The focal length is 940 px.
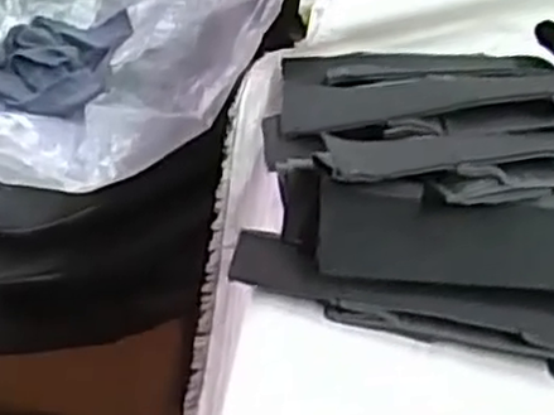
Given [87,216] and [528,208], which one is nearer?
[528,208]

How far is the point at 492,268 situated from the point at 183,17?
24.17 inches

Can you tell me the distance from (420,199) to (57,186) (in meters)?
0.47

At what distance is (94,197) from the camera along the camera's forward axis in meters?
0.85

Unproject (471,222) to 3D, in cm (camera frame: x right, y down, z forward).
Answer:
(8.8, 0.7, 43.8)

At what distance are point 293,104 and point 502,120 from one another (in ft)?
0.35

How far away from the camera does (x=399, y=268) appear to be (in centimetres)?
43.3

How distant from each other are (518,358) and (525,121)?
117mm

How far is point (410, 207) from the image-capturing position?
0.44m

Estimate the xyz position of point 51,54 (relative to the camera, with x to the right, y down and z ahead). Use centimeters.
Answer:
(-23.8, -16.1, 97.6)

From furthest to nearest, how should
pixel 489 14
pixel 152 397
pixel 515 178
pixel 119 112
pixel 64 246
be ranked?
1. pixel 152 397
2. pixel 119 112
3. pixel 64 246
4. pixel 489 14
5. pixel 515 178

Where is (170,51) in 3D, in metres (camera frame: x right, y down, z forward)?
(-0.111, -0.164, 0.977)

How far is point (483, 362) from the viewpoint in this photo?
1.419 ft

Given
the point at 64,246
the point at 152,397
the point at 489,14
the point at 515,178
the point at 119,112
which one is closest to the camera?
the point at 515,178

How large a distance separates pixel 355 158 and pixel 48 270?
1.563 feet

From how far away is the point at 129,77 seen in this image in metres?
0.98

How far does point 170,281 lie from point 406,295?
0.49 metres

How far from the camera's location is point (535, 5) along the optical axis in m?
0.66

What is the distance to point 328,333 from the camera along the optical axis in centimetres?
43.6

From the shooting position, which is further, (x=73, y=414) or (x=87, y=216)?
(x=73, y=414)

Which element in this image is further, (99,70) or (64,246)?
(99,70)

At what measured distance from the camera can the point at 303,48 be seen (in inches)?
22.62

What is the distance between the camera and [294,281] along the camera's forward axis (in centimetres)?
43.7
